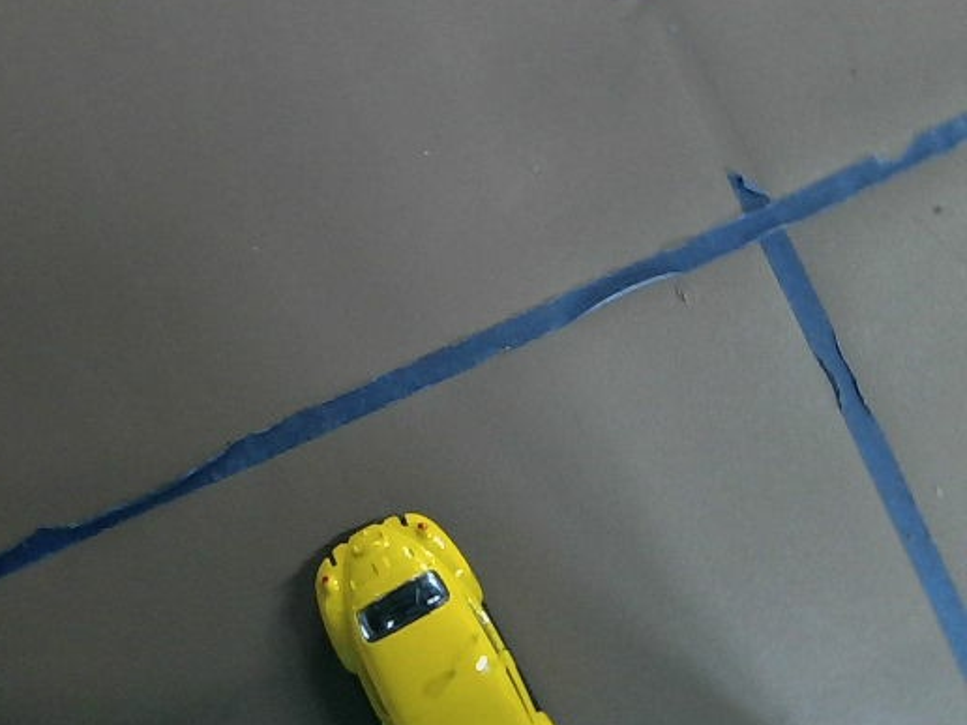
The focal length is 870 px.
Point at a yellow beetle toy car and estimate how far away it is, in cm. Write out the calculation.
Pixel: (407, 621)
Edge pixels: (381, 719), (509, 653)
Apparent size = sqrt((509 - 381)^2 + (719 - 653)^2) = 144 px
Actual size: about 4.0 cm
Distance from the camera = focal length * actual size / apparent size = 870 * 4.0 / 144 = 24.2 cm
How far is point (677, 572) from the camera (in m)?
0.279
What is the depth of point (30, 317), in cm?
27.3
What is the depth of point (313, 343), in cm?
27.8
